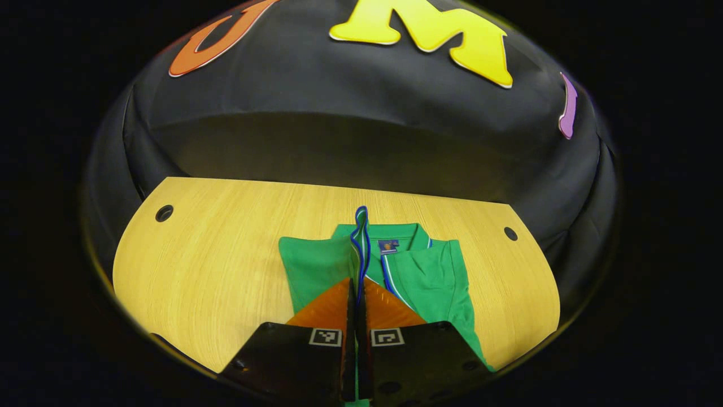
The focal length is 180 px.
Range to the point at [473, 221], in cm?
35.0 cm
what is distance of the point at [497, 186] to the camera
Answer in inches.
14.7 in
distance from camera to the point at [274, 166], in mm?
306 mm
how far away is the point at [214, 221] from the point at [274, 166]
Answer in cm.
16.3 cm
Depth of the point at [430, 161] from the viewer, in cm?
31.9 cm
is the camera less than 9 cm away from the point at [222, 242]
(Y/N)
N
